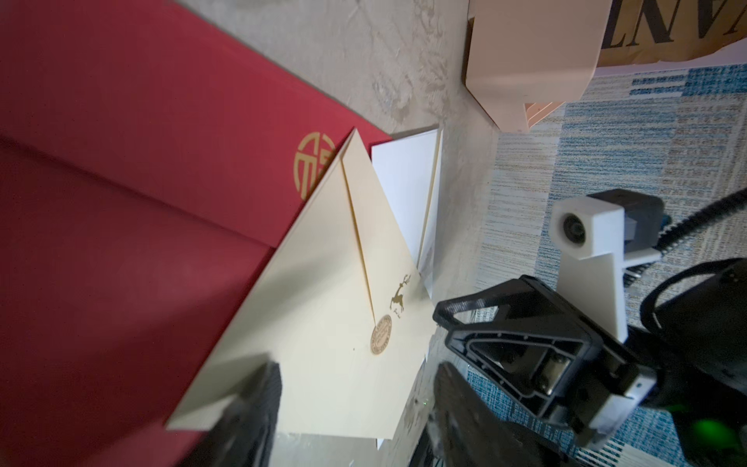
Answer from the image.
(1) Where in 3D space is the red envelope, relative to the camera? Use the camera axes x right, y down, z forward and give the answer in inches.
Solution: [-1.7, -0.7, 2.3]
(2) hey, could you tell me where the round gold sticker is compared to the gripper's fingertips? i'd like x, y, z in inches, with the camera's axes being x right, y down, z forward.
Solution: [0.6, 0.6, 3.1]
